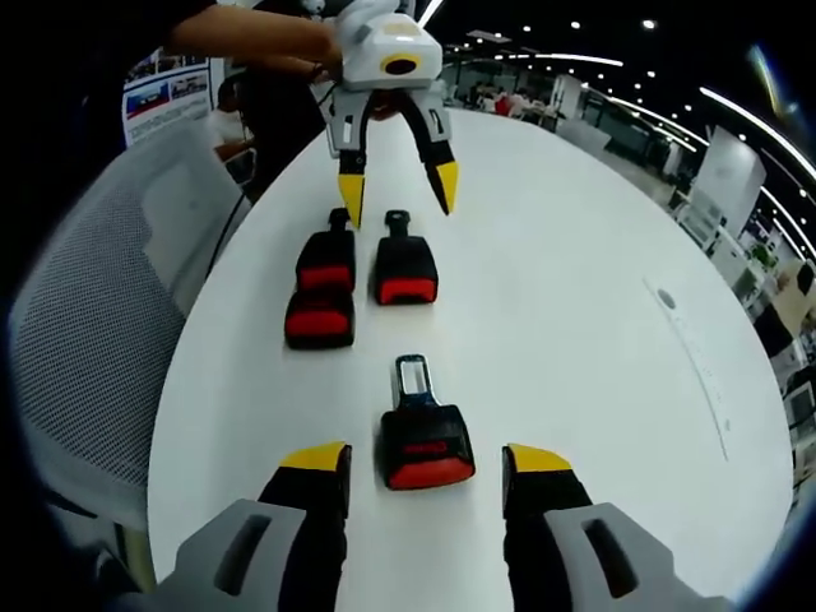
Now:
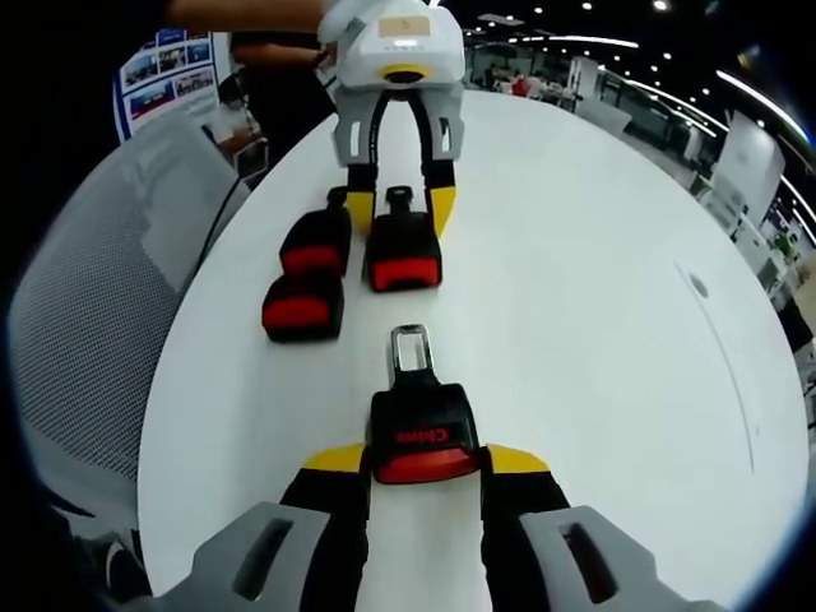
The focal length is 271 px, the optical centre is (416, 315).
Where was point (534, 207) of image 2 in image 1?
[516, 230]
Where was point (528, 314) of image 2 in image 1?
[510, 325]
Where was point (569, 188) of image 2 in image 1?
[548, 211]
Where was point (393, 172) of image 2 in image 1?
[389, 198]
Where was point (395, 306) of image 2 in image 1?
[397, 319]
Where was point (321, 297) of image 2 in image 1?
[339, 310]
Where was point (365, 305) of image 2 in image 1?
[371, 317]
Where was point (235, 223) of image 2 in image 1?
[240, 236]
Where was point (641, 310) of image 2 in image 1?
[610, 321]
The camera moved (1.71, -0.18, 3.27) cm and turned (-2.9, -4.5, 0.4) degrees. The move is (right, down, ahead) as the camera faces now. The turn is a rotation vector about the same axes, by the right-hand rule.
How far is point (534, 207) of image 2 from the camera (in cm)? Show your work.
Match in image 1: (516, 230)
Lens distortion: too large to triangulate
Depth by eye: about 27.5 cm
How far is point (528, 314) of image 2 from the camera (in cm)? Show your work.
Match in image 1: (510, 325)
Lens distortion: small
Without the rotation = (510, 325) rotated by (2.9, 4.5, -0.4) degrees = (535, 311)
Disparity in x = 535 - 528 = 7 px, too small to triangulate
Depth by eye: about 18.5 cm
